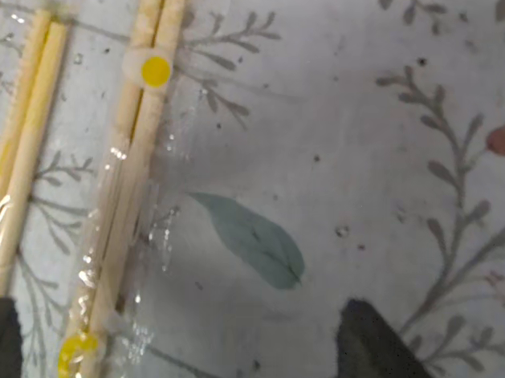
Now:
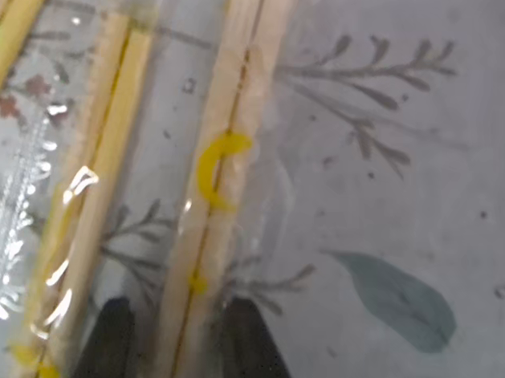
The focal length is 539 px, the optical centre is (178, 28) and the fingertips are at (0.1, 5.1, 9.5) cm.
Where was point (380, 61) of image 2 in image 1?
[218, 31]
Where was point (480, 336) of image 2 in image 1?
[327, 274]
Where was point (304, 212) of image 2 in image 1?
[170, 159]
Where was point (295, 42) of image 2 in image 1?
[154, 20]
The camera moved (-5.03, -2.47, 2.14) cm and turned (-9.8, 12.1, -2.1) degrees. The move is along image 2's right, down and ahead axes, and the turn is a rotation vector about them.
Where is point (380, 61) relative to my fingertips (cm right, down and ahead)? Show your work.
In image 1: (218, 31)
Lens distortion: small
Without the rotation = (218, 31) rotated by (9.8, -12.1, 2.1) degrees = (105, -63)
Shift in x = 105 − 380 = -275 px
Pixels from centre = 105 − 178 = -73 px
Depth = (focal length × move right − pixels from centre × move ahead) / shift = (539 × (-5.03) − (-73) × 2.14) / (-275) = (-2711.17 − (-156.22)) / (-275) = -2554.95 / (-275) = 9.3 cm
Right of the camera = (x − centre x) × depth / focal length = (380 − 178) × 9.3 / 539 = 3.5 cm
Down from the camera = (y − centre y) × depth / focal length = (61 − 28) × 9.3 / 539 = 0.6 cm
From the fingertips = (right, down, depth) − fingertips = (3.5, 0.6, 9.3) − (0.1, 5.1, 9.5) = (3.4, -4.5, -0.2) cm
If I closed now, would that point be between the fingertips? no
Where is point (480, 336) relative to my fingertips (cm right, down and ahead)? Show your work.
In image 1: (327, 274)
Lens distortion: small
Without the rotation = (327, 274) rotated by (9.8, -12.1, 2.1) degrees = (198, 166)
Shift in x = 198 − 480 = -282 px
Pixels from centre = 198 − 178 = 20 px
Depth = (focal length × move right − pixels from centre × move ahead) / shift = (539 × (-5.03) − 20 × 2.14) / (-282) = (-2711.17 − 42.8) / (-282) = -2753.97 / (-282) = 9.8 cm
Right of the camera ≈ 5.5 cm
Down from the camera ≈ 5.2 cm
From the fingertips = (right, down, depth) − fingertips = (5.5, 5.2, 9.8) − (0.1, 5.1, 9.5) = (5.4, 0.1, 0.3) cm
If I closed now, would that point be between the fingertips? no
